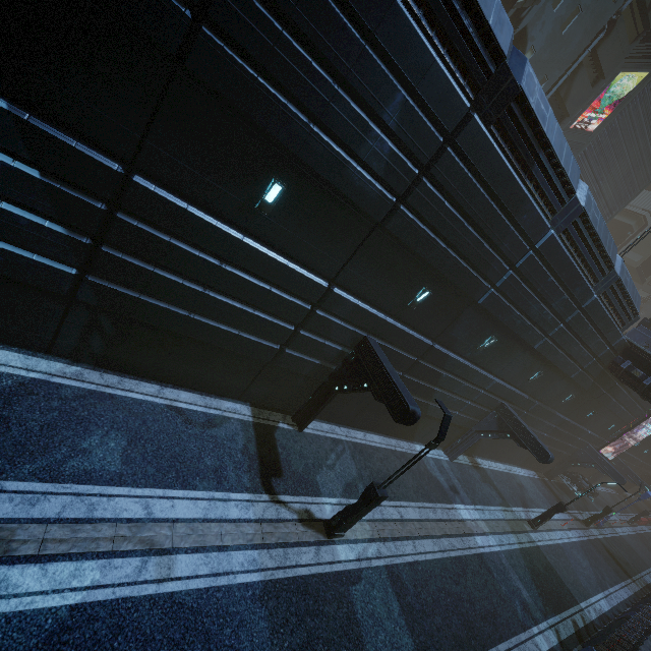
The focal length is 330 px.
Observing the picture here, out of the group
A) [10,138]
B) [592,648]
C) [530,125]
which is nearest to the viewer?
[10,138]

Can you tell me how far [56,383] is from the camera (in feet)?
28.8

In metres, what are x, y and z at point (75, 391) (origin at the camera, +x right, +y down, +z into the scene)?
(-6.87, 1.80, 8.95)

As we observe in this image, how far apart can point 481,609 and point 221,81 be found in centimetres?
1863

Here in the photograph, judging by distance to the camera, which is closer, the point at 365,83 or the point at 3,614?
the point at 3,614

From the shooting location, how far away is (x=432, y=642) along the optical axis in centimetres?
1004

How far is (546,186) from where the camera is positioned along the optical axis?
11.1 meters

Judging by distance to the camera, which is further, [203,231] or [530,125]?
[530,125]

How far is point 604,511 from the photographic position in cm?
2692

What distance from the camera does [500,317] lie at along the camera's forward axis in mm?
14125

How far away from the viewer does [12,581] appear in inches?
225

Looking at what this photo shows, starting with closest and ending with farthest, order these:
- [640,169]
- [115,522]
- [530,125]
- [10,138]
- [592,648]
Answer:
[10,138] < [115,522] < [530,125] < [592,648] < [640,169]

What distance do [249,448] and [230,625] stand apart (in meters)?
4.74

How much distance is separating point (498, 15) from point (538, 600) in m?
22.4

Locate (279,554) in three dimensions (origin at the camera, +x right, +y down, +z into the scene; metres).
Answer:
(-1.29, 6.40, 9.09)

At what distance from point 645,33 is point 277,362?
34.6 meters

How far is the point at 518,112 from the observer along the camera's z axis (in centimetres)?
926

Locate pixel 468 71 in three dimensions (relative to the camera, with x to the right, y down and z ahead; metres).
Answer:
(3.65, -6.48, 8.30)

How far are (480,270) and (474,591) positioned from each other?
12.6 metres

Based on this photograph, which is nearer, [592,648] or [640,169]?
[592,648]

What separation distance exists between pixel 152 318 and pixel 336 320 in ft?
18.8

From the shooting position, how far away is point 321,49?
22.0ft

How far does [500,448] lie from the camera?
24.3m
